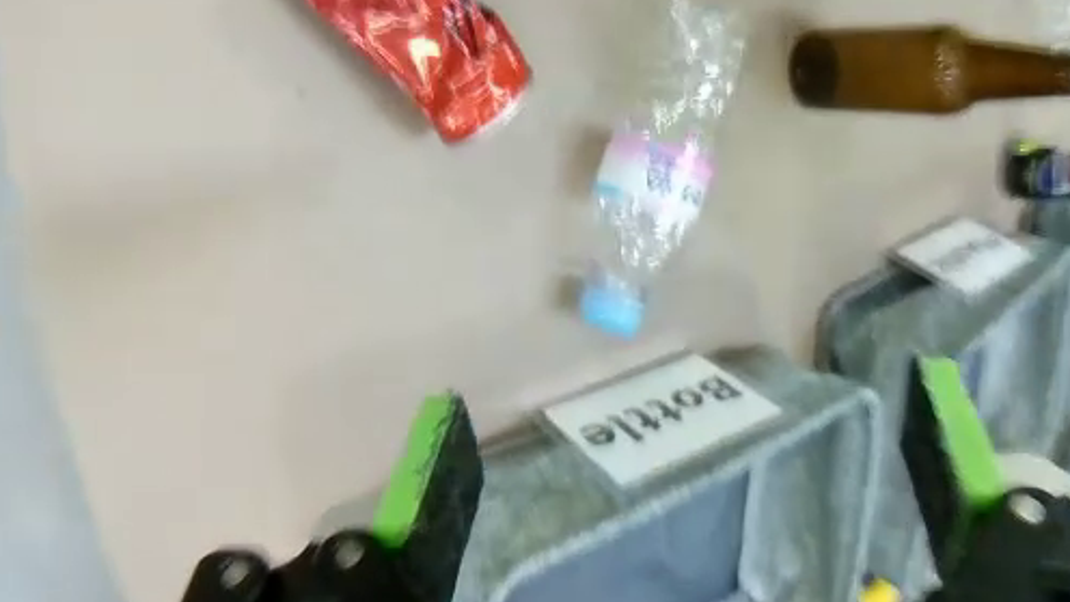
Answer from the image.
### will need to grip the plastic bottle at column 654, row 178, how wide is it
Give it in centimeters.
~5.5 centimeters

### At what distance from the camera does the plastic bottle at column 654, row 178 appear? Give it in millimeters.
~371 millimeters

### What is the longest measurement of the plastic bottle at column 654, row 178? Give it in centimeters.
~16.9 centimeters

